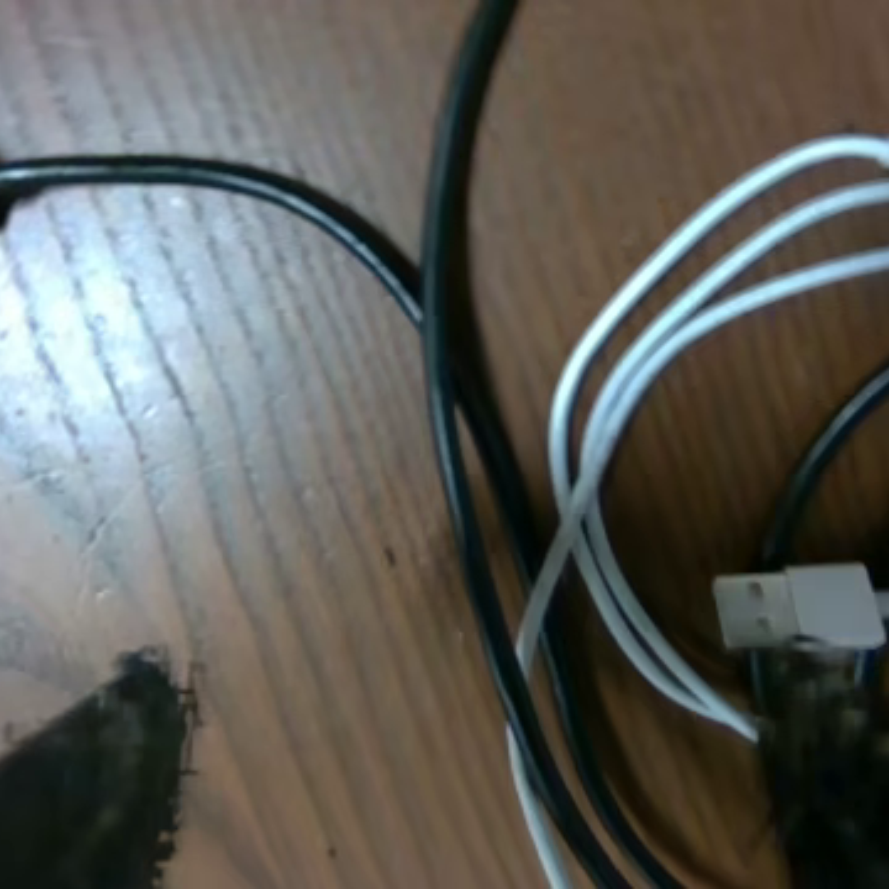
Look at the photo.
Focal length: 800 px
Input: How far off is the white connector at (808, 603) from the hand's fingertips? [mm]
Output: Close to 73 millimeters.
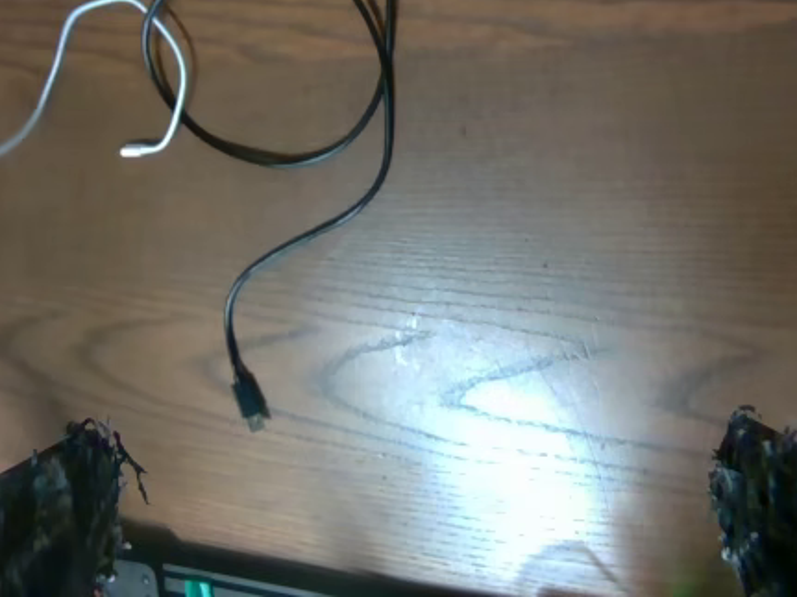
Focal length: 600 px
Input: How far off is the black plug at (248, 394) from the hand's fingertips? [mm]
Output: Close to 376 millimeters.
